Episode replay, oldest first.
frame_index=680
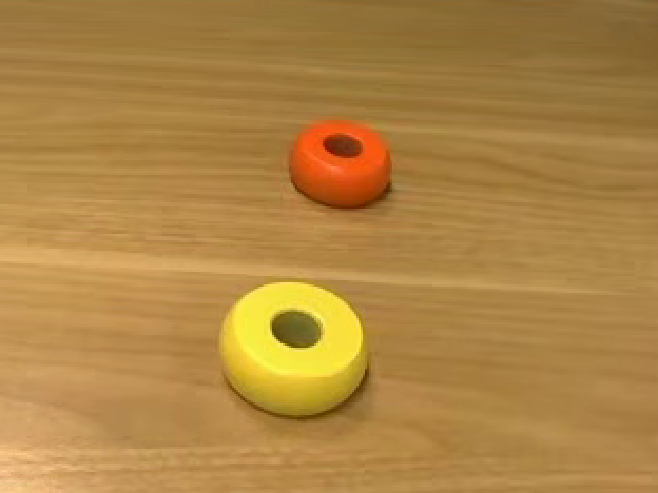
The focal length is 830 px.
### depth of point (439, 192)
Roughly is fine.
Approximately 15 inches.

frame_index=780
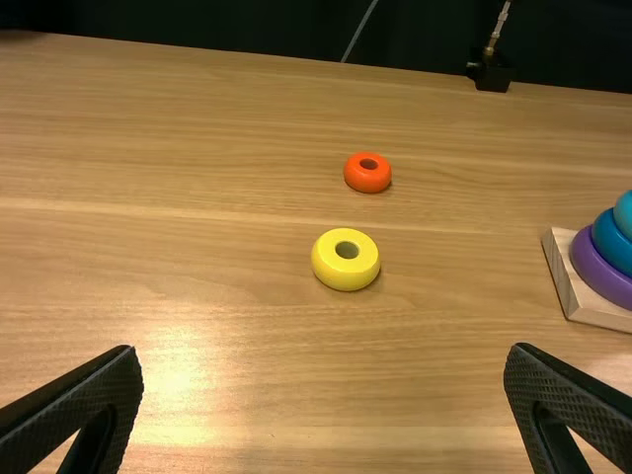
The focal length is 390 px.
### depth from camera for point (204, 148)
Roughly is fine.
Point (204, 148) sits about 15 inches away.

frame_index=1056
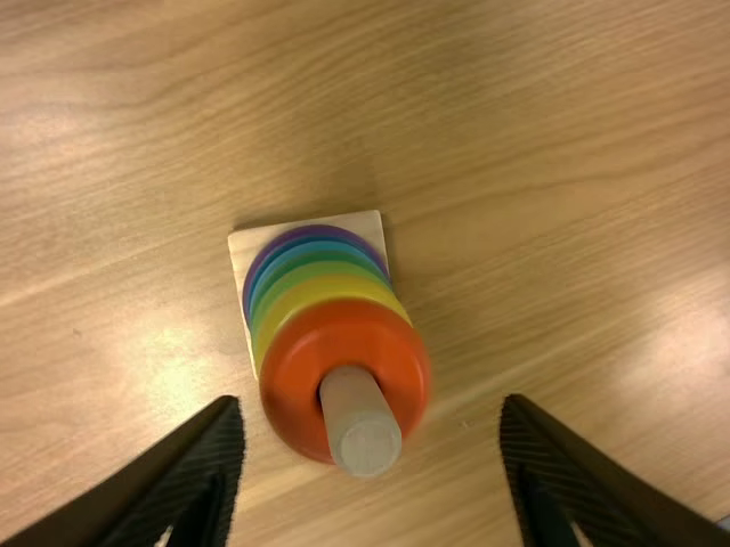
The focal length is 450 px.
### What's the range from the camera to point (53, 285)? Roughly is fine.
It's 9 inches away.

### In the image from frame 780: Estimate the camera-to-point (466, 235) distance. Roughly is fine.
Maybe 13 inches.

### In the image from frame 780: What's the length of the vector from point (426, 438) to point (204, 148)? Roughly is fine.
approx 12 inches

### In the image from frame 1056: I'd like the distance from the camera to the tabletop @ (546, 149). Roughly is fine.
The tabletop @ (546, 149) sits about 11 inches away.

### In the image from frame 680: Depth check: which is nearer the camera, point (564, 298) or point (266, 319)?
The closer one is point (266, 319).

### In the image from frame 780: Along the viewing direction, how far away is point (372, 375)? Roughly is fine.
Approximately 9 inches.

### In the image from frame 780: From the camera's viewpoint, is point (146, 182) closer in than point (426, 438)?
no

